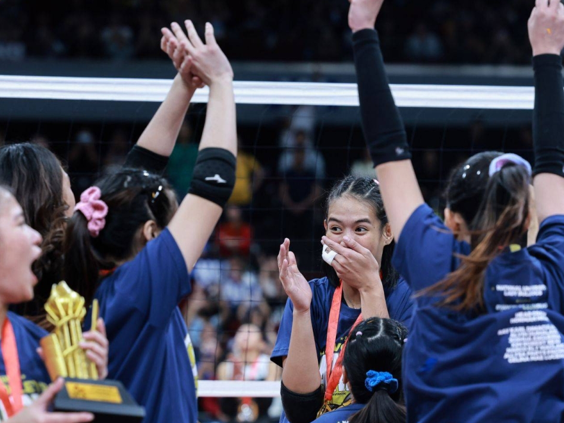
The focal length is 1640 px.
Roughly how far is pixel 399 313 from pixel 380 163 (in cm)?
233

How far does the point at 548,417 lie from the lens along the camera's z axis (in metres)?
4.87

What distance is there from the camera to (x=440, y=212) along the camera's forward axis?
56.7 ft

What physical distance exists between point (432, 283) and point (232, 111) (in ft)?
3.03

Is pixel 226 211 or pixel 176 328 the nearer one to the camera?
pixel 176 328

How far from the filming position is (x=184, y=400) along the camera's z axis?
5243 mm

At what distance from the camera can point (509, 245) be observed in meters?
4.93

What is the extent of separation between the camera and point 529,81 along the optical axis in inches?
887

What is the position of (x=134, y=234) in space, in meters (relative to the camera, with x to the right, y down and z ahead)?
(-0.49, 0.08, 5.42)

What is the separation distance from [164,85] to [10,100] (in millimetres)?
6309

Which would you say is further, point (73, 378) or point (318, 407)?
point (318, 407)

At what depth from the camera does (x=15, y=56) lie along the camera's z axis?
86.8 ft

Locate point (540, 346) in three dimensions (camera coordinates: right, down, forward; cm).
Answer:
(76, 39, 481)

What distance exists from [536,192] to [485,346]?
644 mm

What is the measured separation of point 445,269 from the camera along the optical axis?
15.9ft

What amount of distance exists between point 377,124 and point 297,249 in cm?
1523

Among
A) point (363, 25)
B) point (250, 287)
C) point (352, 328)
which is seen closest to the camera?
point (363, 25)

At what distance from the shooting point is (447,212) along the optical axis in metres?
5.22

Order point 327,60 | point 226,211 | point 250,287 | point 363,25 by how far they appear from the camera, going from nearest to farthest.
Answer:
point 363,25, point 250,287, point 226,211, point 327,60

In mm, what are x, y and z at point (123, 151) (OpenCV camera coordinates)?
(-2081, -794, 21621)

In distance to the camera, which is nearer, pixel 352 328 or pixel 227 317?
pixel 352 328

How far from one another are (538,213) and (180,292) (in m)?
1.19

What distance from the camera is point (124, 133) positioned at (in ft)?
77.7
